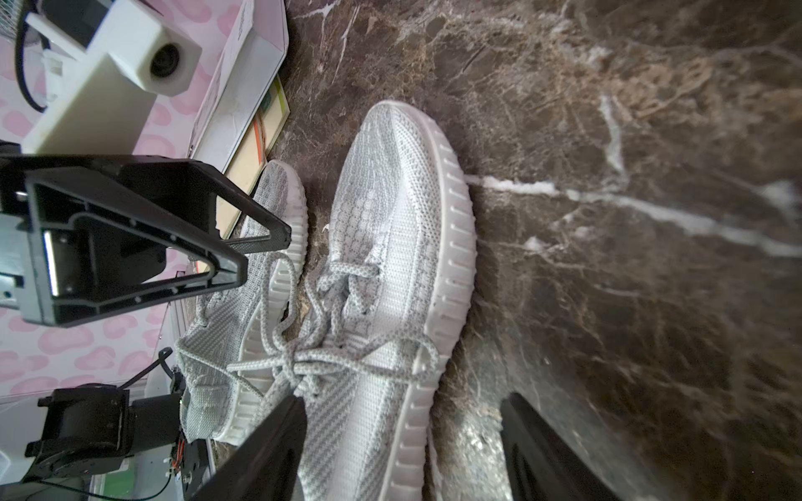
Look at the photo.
Q: The knot @ <290, 358>: how far in front of the fingers, along the direction the hand points? No need to be exact.
A: Roughly 34 millimeters.
Q: Sideways distance, fingertips to the knot @ <290, 358>? No need to be exact.
A: Left: 51 millimeters.
